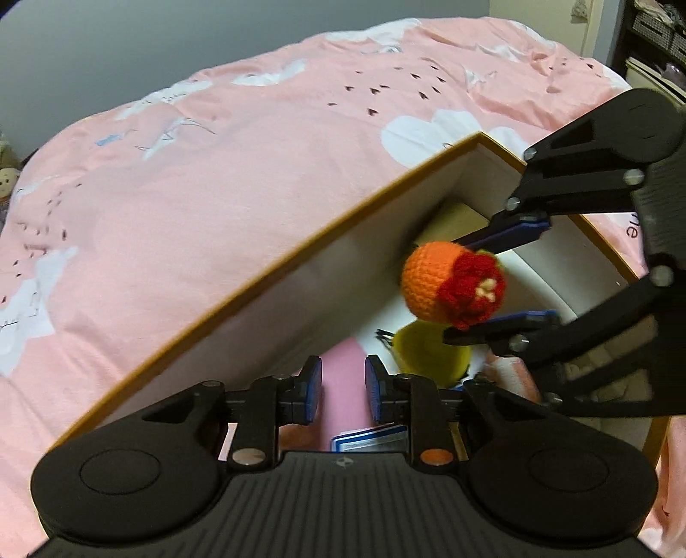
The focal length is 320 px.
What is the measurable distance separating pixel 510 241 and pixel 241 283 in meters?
0.169

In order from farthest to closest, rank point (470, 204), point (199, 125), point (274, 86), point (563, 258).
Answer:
point (274, 86) → point (199, 125) → point (470, 204) → point (563, 258)

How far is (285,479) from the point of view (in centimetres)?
5.4

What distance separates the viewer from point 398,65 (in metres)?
0.396

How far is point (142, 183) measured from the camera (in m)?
0.239

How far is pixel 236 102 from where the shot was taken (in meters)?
0.399

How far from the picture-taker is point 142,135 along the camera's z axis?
0.389 m

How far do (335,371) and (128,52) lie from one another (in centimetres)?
145.9

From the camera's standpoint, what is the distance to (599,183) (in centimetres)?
9.5

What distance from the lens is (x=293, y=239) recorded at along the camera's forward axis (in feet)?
0.747

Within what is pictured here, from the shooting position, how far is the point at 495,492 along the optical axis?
4.5 centimetres

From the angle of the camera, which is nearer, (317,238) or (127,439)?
(127,439)

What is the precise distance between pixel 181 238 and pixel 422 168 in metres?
0.169

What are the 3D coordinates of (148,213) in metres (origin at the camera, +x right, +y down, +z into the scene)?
(-0.154, -0.058, 0.215)

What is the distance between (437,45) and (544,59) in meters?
0.256

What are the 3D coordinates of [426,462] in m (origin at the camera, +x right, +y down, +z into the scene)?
(0.018, 0.037, 0.058)

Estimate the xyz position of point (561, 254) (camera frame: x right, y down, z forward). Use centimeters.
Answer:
(14.7, -2.2, 17.8)

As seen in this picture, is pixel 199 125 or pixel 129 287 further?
pixel 199 125

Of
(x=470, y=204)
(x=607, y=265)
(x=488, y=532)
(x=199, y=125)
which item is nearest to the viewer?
(x=488, y=532)

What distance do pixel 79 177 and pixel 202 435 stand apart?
507 millimetres

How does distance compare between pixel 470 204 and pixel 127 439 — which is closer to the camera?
pixel 127 439

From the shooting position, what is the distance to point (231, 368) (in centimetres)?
15.1

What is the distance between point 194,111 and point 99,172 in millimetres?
184
